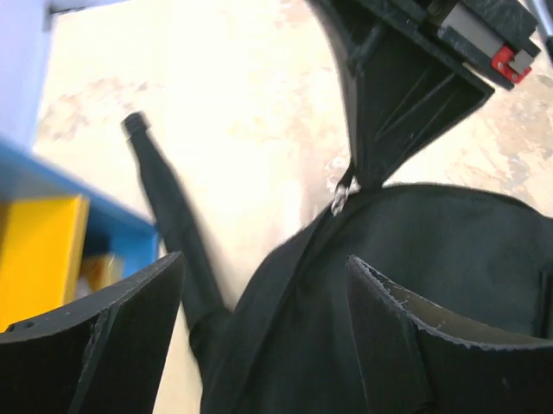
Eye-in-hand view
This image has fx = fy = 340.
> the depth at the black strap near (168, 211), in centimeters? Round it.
about 42cm
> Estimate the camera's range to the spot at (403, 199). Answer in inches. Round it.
about 9in
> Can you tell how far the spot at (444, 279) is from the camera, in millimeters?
about 217mm
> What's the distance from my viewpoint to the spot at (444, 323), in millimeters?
about 79mm
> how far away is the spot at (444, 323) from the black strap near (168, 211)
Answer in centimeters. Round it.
about 38cm
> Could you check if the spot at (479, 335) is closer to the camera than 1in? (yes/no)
no
